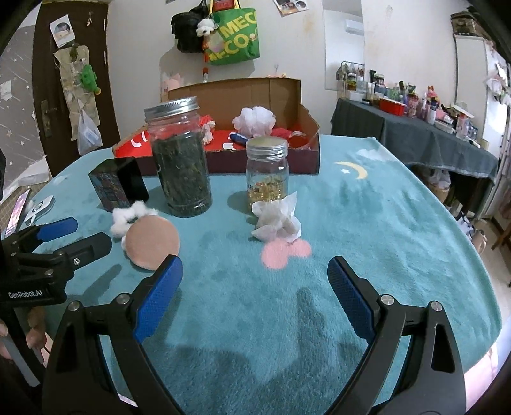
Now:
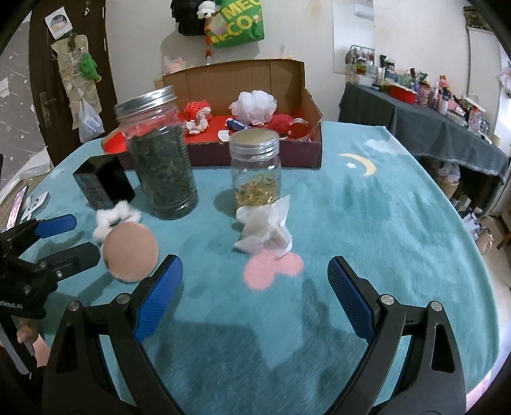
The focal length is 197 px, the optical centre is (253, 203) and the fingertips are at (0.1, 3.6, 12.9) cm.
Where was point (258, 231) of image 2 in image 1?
[272, 221]
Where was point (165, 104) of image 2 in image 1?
[190, 112]
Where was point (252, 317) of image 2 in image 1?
[272, 291]
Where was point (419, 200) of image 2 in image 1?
[408, 197]
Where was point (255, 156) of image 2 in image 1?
[269, 156]
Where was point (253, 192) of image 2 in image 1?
[264, 190]
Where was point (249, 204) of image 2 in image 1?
[262, 200]
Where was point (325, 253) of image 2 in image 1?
[329, 240]
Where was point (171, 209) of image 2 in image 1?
[189, 207]
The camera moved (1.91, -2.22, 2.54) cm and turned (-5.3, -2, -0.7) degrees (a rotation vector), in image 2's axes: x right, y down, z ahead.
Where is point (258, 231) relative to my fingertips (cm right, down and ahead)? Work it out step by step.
Match in image 1: (272, 221)
Lens distortion: small
With the camera's turn undone = (272, 221) rotated by (5.3, 2, 0.7) degrees = (279, 203)
Parallax in y = 203 - 231 = -28 px
Pixels from centre = 203 - 203 = 0 px
Depth = (focal length × move down - pixels from centre × move ahead) / parallax = (197 × (-2.22) - 0 × 2.54) / (-28) = (-437.34 - 0) / (-28) = -437.34 / (-28) = 15.6 cm
Right of the camera = (x - centre x) × depth / focal length = (258 - 253) × 15.6 / 197 = 0.4 cm
Down from the camera = (y - centre y) × depth / focal length = (231 - 203) × 15.6 / 197 = 2.2 cm
From the fingertips = (right, down, depth) - fingertips = (0.4, 2.2, 15.6) - (0.1, 3.6, 12.9) = (0.3, -1.4, 2.7) cm
Would closing now pinch that exact spot? no
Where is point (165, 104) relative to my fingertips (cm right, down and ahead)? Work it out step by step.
Match in image 1: (190, 112)
Lens distortion: too large to triangulate
Depth by eye ≈ 13.2 cm
Right of the camera ≈ -7.1 cm
Down from the camera ≈ -7.9 cm
From the fingertips = (right, down, depth) - fingertips = (-7.1, -7.9, 13.2) - (0.1, 3.6, 12.9) = (-7.2, -11.5, 0.3) cm
Would closing now pinch that exact spot? no
